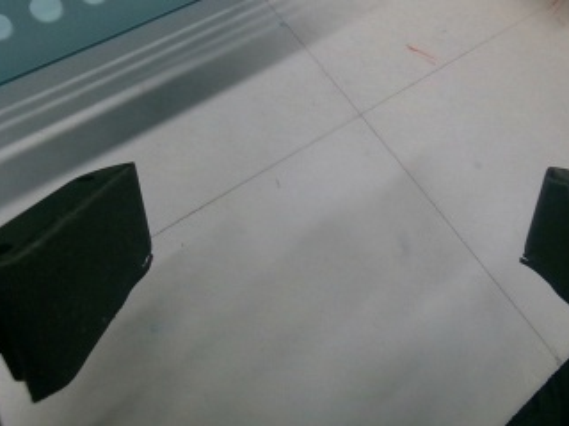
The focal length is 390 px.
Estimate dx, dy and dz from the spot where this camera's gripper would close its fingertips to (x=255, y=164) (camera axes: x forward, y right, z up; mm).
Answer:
(28, -22, 12)

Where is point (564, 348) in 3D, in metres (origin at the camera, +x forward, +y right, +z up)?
(0.121, 0.093, -0.045)

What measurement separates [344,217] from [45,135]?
10.3cm

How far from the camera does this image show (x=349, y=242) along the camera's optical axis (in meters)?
0.128

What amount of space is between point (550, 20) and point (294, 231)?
0.159 meters

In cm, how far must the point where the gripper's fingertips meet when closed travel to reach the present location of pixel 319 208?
2.5

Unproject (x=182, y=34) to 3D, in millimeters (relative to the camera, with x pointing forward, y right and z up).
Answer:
(151, -39, 69)

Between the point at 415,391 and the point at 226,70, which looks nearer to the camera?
the point at 415,391

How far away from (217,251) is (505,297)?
0.320 ft

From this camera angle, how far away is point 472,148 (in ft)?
0.471

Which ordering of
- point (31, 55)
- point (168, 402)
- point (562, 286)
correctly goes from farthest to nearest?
point (31, 55)
point (168, 402)
point (562, 286)

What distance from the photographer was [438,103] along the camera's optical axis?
0.149 meters

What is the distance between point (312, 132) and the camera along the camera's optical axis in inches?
5.55

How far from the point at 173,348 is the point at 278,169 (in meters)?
0.066

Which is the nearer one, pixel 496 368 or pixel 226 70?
pixel 496 368

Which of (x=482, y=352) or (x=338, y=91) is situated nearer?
(x=482, y=352)

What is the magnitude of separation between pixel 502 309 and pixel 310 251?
0.068 m

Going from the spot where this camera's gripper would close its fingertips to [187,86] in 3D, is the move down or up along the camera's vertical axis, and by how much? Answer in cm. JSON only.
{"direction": "up", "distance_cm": 4.2}

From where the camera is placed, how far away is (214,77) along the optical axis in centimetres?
14.6

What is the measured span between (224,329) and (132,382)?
2.9cm

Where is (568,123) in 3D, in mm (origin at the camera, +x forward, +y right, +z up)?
(151, 118, 37)

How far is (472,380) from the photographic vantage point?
11.6 centimetres

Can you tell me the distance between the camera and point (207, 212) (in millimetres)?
129

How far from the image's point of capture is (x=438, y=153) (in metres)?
0.142

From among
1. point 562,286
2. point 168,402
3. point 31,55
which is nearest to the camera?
point 562,286

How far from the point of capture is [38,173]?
129 mm

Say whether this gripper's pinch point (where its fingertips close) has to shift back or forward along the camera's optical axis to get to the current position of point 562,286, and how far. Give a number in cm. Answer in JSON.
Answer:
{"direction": "back", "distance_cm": 3.4}
